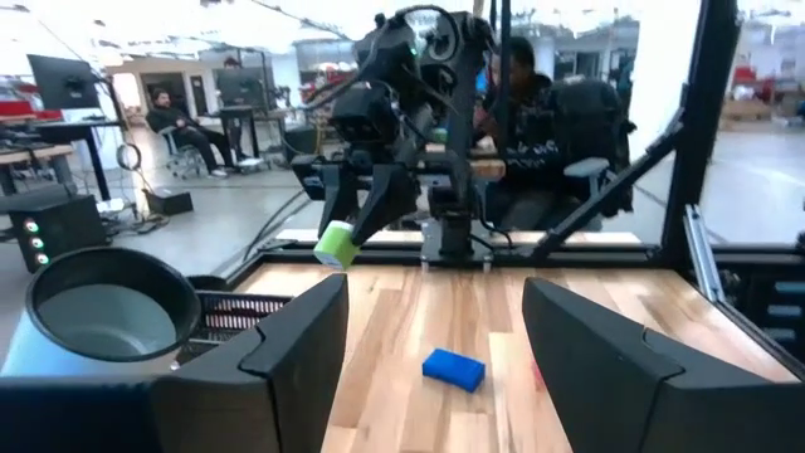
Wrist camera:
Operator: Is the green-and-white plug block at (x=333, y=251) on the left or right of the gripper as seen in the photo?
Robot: Left
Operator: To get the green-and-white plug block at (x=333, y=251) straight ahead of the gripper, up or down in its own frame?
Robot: Down
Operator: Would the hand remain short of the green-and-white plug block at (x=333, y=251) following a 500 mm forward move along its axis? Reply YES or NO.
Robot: NO
